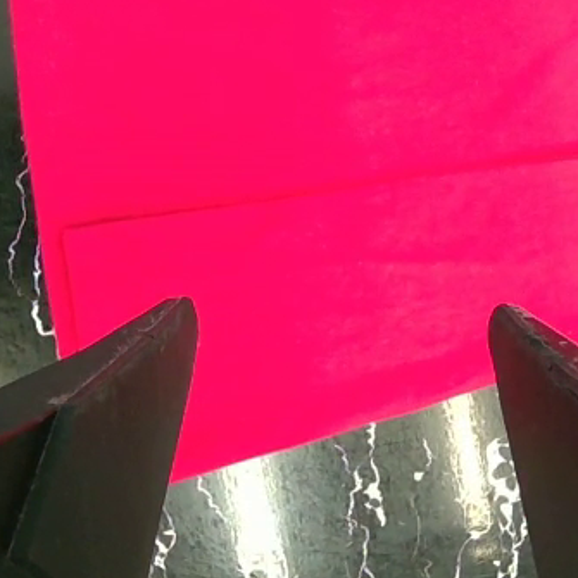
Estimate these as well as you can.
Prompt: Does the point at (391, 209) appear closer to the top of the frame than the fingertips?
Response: yes

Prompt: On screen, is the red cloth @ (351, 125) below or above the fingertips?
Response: above

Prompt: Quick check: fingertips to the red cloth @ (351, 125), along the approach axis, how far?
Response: 9.1 in

